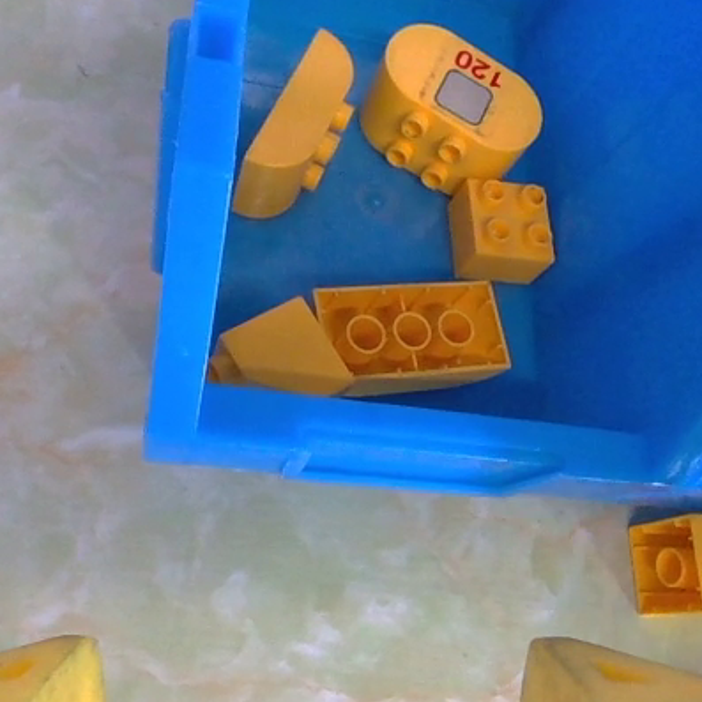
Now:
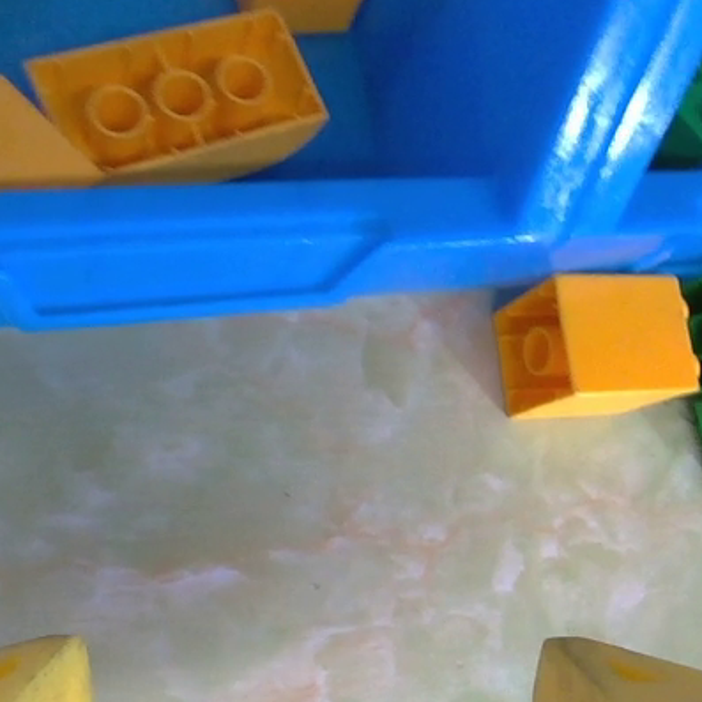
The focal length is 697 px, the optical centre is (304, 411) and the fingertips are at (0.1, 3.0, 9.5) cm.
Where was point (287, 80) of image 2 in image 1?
[486, 334]
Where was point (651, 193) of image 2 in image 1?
out of view
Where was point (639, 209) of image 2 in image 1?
out of view
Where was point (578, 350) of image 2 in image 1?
out of view
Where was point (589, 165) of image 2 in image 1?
out of view
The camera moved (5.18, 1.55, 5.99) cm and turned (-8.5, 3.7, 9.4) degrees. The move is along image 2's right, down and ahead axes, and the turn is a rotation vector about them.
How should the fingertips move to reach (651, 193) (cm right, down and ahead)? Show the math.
Match in image 1: out of view, so can't triangulate
Depth by eye ≈ 15.6 cm
Right of the camera = (x - centre x) * depth / focal length = (651 - 304) * 15.6 / 697 = 7.8 cm
Down from the camera = (y - centre y) * depth / focal length = (193 - 411) * 15.6 / 697 = -4.9 cm
Offset = (right, down, depth) - fingertips = (7.8, -4.9, 15.6) - (0.1, 3.0, 9.5) = (7.7, -7.9, 6.1) cm
Would closing now pinch that exact spot? no
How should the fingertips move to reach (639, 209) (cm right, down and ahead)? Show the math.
Match in image 1: out of view, so can't triangulate
Depth by eye ≈ 15.7 cm
Right of the camera = (x - centre x) * depth / focal length = (639 - 304) * 15.7 / 697 = 7.5 cm
Down from the camera = (y - centre y) * depth / focal length = (209 - 411) * 15.7 / 697 = -4.6 cm
Offset = (right, down, depth) - fingertips = (7.5, -4.6, 15.7) - (0.1, 3.0, 9.5) = (7.4, -7.6, 6.2) cm
Would closing now pinch that exact spot? no
